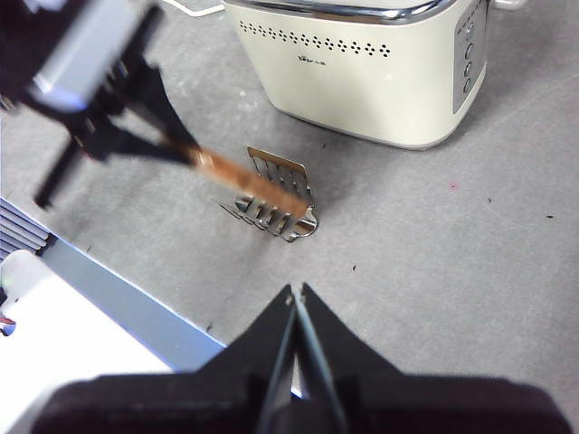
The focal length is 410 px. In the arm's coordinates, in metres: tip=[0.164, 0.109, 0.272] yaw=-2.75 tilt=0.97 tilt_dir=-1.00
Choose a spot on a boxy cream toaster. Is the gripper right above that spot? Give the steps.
Boxy cream toaster: at (362, 77)
Where the gripper would land: (375, 421)
Offset right in the image ≈ 0.026 m (measured in the arm's xy plane; from this camera angle, the point appears left of the landing spot)
Offset up in the image ≈ 0.272 m
Image right, in the arm's axes = (cos(yaw), sin(yaw)) = (cos(-2.75), sin(-2.75)) = (-0.924, -0.382)
Image up, in the arm's axes = (-sin(yaw), cos(yaw)) = (0.382, -0.924)
Move = offset right * image right + offset up * image up = 0.026 * (-0.924, -0.382) + 0.272 * (0.382, -0.924) = (0.080, -0.261) m
Goal = tip + move = (0.164, 0.109) + (0.080, -0.261) = (0.244, -0.152) m
Length of the move = sqrt(0.080^2 + (-0.261)^2) = 0.273 m
Lined up (within 0.02 m)? 0.273 >= 0.02, so no
